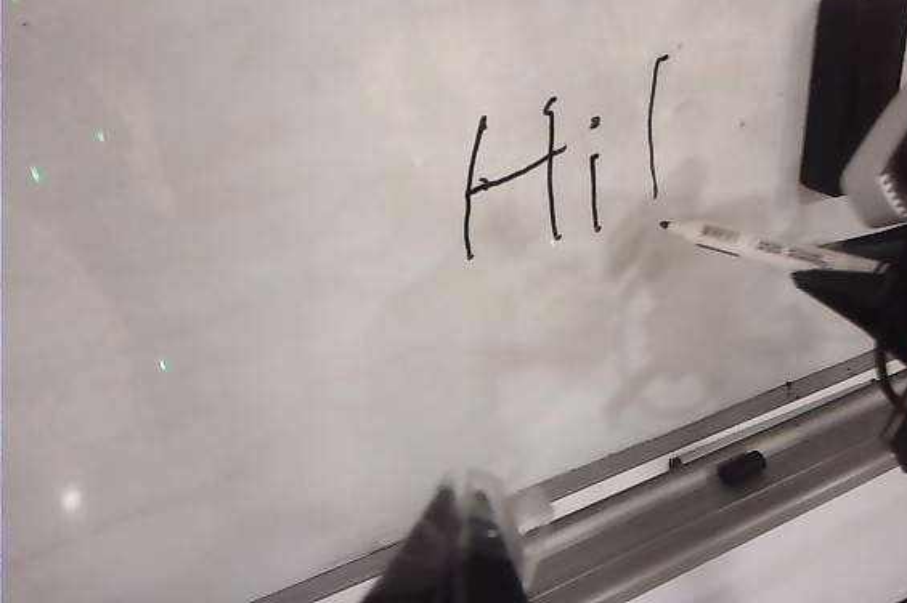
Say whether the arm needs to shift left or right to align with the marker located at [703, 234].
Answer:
right
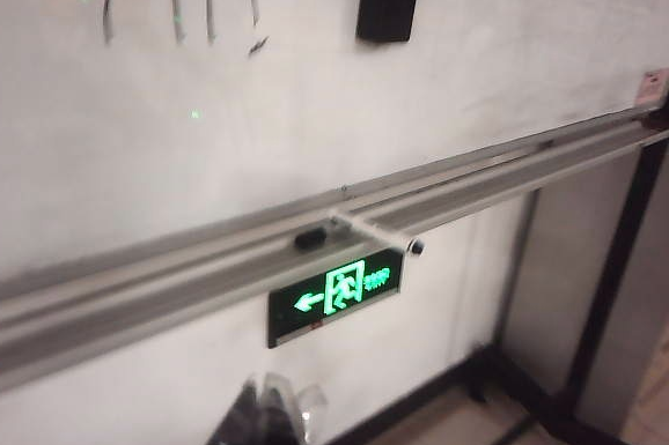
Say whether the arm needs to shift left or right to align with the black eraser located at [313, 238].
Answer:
right
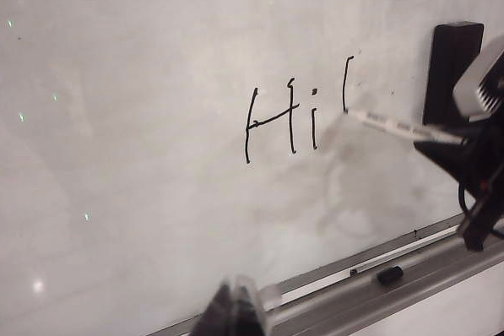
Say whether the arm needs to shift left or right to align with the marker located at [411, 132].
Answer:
right
